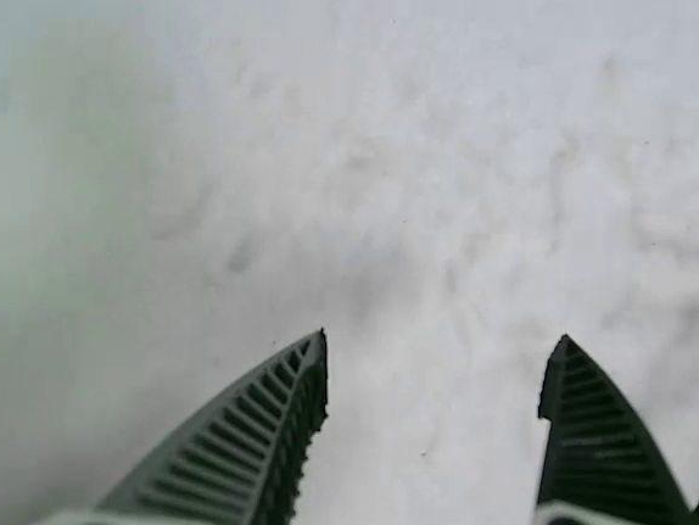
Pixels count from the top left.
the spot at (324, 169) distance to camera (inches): 6.6
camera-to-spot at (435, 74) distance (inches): 6.8
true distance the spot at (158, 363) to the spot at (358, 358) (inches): 2.3
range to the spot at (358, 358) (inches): 6.3
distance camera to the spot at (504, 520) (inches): 6.1
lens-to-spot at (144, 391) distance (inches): 6.3
